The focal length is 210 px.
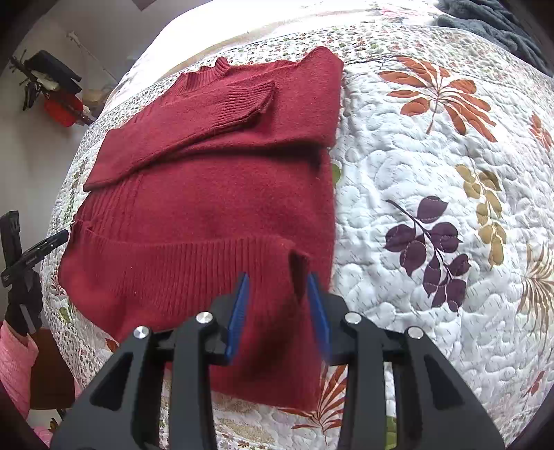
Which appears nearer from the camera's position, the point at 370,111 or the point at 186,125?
the point at 370,111

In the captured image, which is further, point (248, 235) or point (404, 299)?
point (248, 235)

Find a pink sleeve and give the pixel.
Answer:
(14, 350)

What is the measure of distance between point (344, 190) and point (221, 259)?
0.383 ft

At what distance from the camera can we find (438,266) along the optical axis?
11.6cm

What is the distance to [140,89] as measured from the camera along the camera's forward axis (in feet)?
1.469

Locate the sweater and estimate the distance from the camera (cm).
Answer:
(215, 194), 19.7 cm

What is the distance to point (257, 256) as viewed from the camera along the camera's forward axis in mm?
161

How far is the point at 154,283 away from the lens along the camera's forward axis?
7.39 inches

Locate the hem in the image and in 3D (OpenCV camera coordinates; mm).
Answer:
(294,256), at (12, 22, 155)

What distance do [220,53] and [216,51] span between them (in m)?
0.033

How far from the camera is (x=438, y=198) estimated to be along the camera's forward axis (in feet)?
0.420

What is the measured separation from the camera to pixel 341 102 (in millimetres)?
204

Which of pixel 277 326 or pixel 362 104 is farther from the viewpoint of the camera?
pixel 362 104

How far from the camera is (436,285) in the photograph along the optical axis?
0.376ft

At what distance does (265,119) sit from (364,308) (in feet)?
0.671

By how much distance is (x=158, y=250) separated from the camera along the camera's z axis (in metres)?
0.197

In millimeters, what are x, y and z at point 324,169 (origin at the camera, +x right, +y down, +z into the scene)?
(38, -48, 169)

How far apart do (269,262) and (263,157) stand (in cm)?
10.1

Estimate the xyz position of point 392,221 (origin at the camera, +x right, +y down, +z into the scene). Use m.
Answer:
(0.085, -0.004, 0.140)
